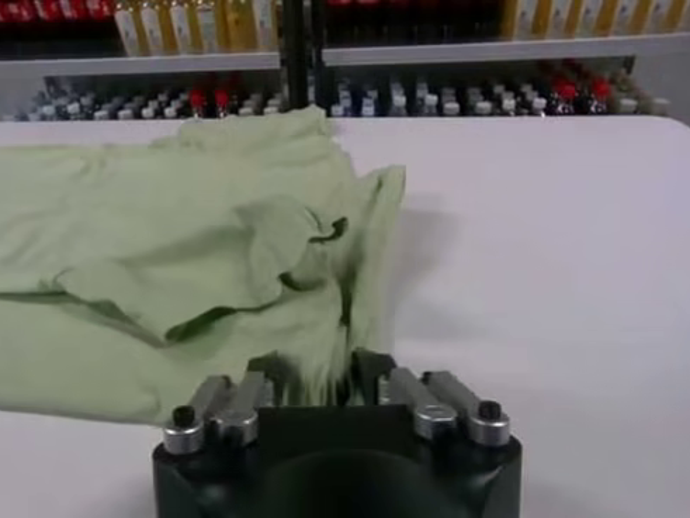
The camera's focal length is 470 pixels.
Say the depth of the spot at (585, 107). Round it. The spot at (585, 107) lies at roughly 125 centimeters from the camera.
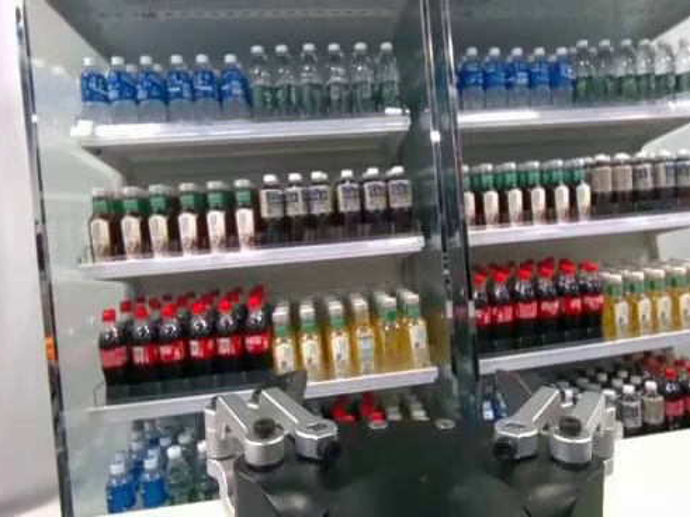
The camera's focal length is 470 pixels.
Say the depth of the spot at (69, 330). Round it. The spot at (69, 330) lies at roughly 116 centimeters from the camera.
